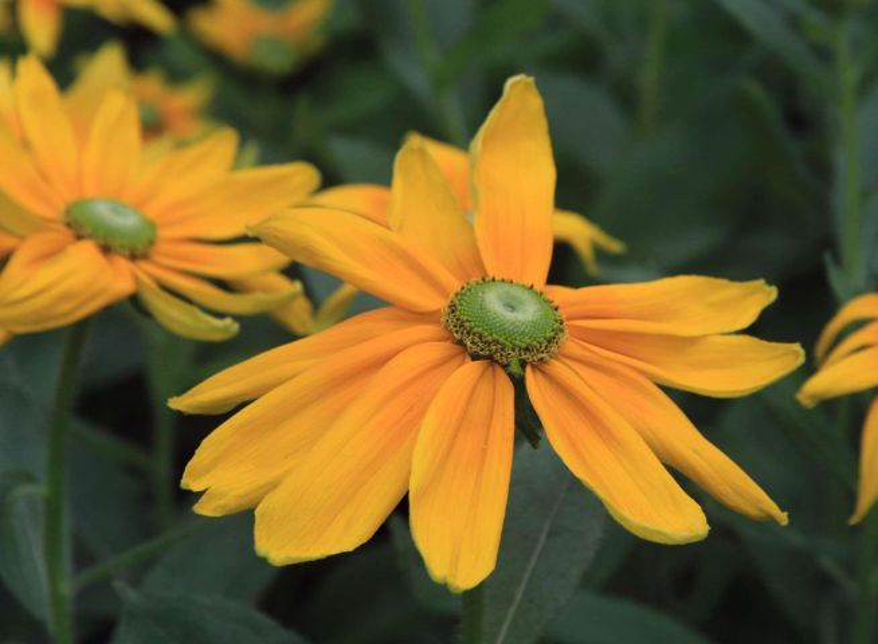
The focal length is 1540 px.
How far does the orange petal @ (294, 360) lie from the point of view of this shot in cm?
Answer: Maybe 25.0 centimetres.
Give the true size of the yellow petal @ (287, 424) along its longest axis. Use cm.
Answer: close to 4.6 centimetres
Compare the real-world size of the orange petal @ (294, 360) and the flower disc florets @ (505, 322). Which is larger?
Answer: Looks like the orange petal.
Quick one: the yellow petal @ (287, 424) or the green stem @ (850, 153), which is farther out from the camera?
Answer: The green stem is farther.
